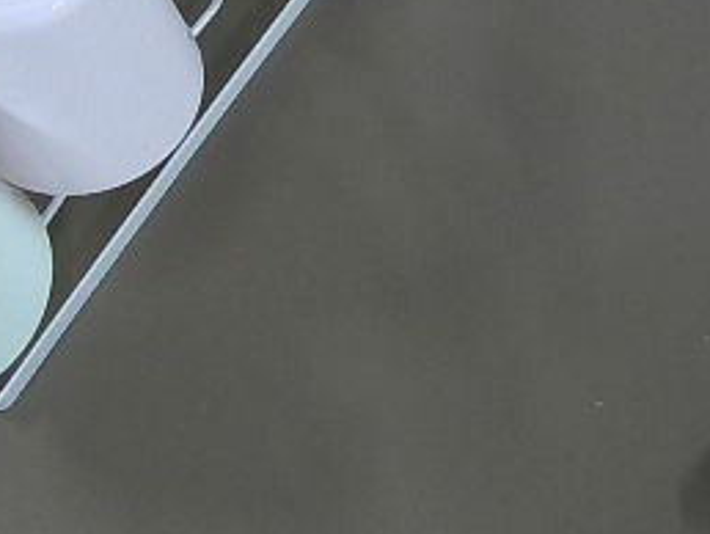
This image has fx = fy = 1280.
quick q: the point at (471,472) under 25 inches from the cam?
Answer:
Yes
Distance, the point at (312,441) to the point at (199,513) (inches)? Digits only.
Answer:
1.8
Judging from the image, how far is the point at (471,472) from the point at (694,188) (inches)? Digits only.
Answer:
5.2
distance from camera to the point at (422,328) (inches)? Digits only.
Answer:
18.2
